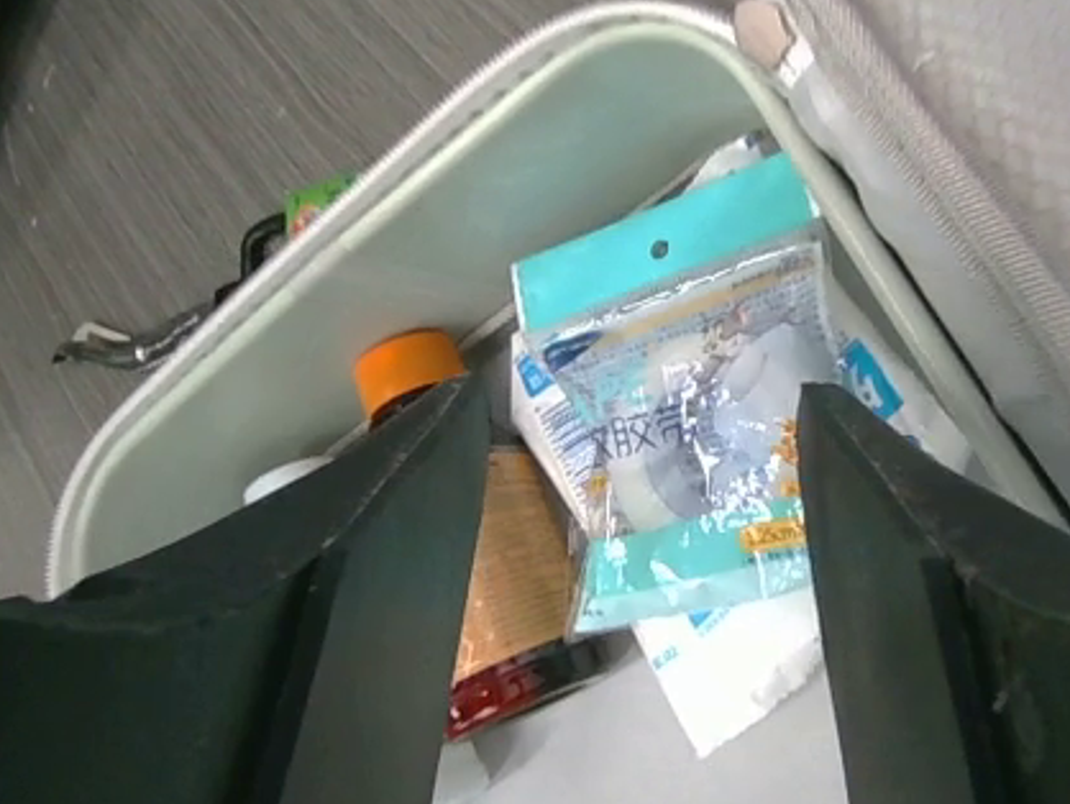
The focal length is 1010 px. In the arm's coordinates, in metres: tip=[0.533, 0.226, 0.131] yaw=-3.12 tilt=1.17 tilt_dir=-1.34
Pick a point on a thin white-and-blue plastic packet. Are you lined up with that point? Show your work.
Thin white-and-blue plastic packet: pixel (677, 321)
Spot straight below the gripper: (780, 437)
Offset right in the image: about -0.024 m
Offset up in the image: about 0.027 m
Image right, in the arm's axes = (cos(yaw), sin(yaw)) = (cos(-3.12), sin(-3.12)) = (-1.000, -0.022)
Image up, in the arm's axes = (-sin(yaw), cos(yaw)) = (0.022, -1.000)
Move = offset right * image right + offset up * image up = -0.024 * (-1.000, -0.022) + 0.027 * (0.022, -1.000) = (0.025, -0.026) m
Goal = tip + move = (0.533, 0.226) + (0.025, -0.026) = (0.558, 0.200) m
Length of the move = sqrt(0.025^2 + (-0.026)^2) = 0.036 m
Lined up (within 0.02 m)? 0.036 >= 0.02, so no
